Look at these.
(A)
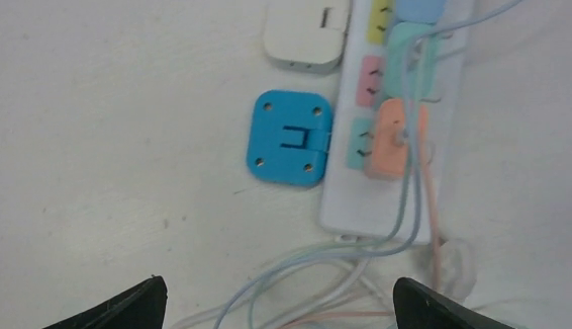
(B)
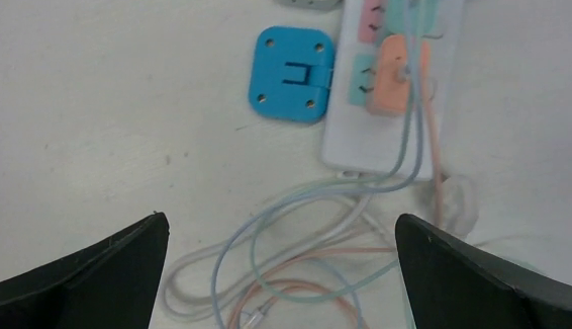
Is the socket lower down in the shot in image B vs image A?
no
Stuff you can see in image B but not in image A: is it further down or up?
down
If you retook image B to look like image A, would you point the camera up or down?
up
